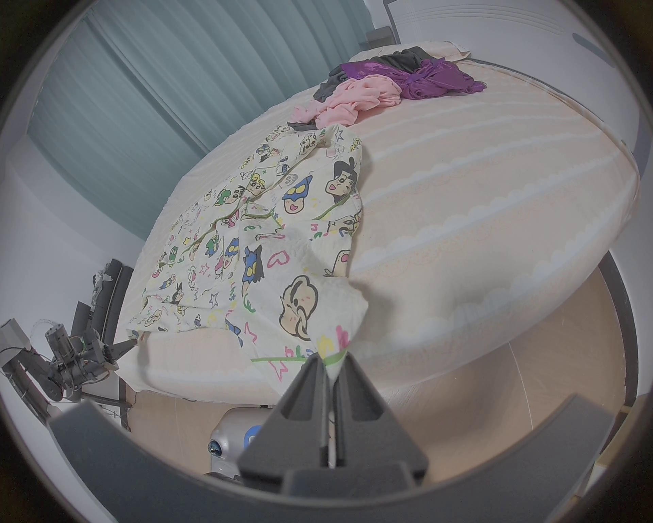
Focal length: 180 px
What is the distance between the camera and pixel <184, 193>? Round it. Close to 70 centimeters.
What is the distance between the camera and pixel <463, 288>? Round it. Close to 12 centimeters.
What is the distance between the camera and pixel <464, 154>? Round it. Close to 17 centimeters.
